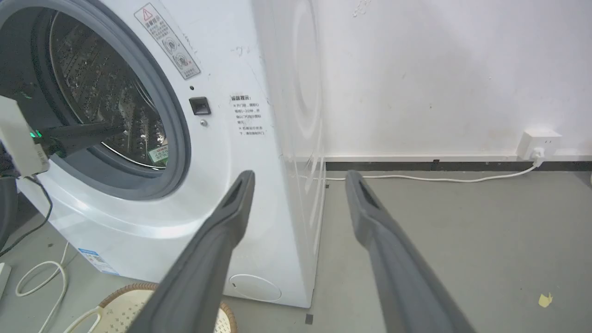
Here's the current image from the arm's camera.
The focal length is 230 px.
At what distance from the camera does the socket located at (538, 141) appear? 67.1 centimetres
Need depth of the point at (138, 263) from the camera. 53.4 centimetres
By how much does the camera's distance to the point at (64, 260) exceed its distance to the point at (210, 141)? 42.1 centimetres
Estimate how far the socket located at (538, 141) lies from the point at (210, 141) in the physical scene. 95.3 centimetres
